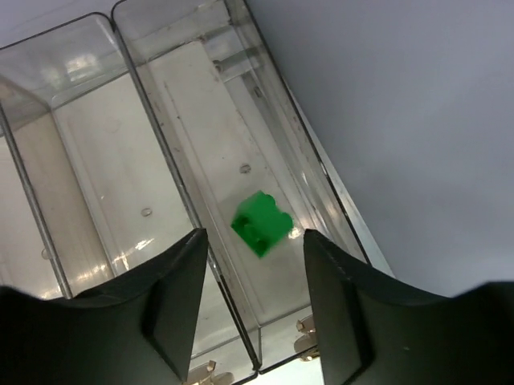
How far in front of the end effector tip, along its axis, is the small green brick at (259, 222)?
1.9 inches
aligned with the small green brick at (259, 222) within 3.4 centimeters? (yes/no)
no
